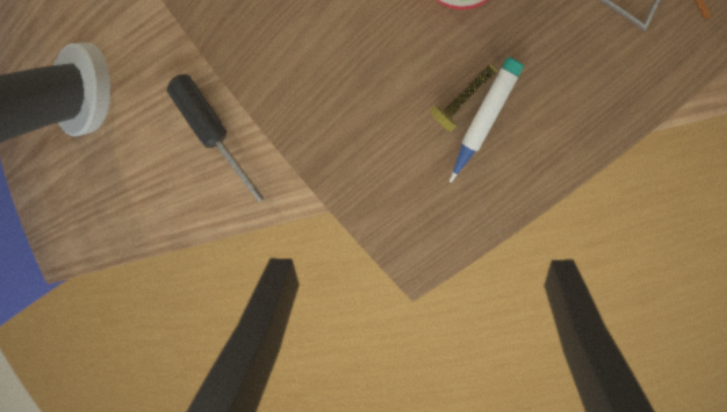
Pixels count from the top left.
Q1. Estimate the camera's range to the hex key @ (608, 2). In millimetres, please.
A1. Around 189 millimetres

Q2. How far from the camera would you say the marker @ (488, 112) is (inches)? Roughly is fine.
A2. Around 9 inches

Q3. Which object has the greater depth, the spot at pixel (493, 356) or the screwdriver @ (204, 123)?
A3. The spot at pixel (493, 356)

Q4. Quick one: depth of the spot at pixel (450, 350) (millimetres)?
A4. Around 1132 millimetres

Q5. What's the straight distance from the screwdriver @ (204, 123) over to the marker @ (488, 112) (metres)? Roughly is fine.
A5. Around 0.20 metres

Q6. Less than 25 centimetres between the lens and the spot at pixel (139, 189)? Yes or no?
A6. No

